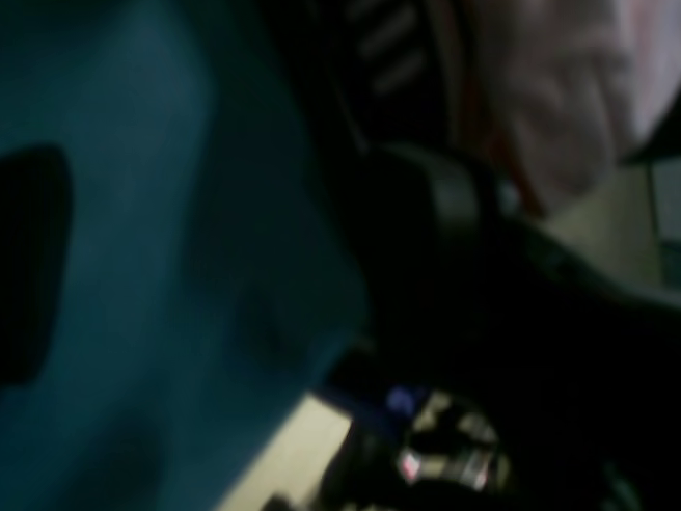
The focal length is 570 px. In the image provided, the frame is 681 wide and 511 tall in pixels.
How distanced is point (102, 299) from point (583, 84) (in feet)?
0.40

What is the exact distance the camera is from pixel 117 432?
0.12 m

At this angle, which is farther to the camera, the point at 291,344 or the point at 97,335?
the point at 291,344

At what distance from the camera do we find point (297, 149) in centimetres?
14.6

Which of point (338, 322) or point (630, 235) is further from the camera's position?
point (630, 235)

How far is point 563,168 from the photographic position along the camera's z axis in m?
0.15

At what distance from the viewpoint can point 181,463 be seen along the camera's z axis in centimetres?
14.1

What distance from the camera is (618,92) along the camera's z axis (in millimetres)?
145

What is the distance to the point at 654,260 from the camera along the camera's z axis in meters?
3.21

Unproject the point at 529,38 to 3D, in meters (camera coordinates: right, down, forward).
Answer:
(0.042, -0.050, 0.138)

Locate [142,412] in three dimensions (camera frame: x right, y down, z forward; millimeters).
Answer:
(-47, 37, 129)

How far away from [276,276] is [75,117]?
0.07 meters

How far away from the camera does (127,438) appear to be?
0.13 metres

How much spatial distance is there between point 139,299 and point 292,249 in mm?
46

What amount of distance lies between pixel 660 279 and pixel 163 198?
347.3 cm

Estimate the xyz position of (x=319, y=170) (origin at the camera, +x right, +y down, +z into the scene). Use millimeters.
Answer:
(-6, -23, 154)

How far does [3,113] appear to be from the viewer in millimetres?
91

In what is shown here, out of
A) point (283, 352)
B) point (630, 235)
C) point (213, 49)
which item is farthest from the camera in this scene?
point (630, 235)

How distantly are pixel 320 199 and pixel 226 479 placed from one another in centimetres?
8.1

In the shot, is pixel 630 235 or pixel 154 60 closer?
pixel 154 60

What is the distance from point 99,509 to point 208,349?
0.04 metres

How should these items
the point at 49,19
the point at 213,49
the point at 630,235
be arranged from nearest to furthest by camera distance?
the point at 49,19, the point at 213,49, the point at 630,235

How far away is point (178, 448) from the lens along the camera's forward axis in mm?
140
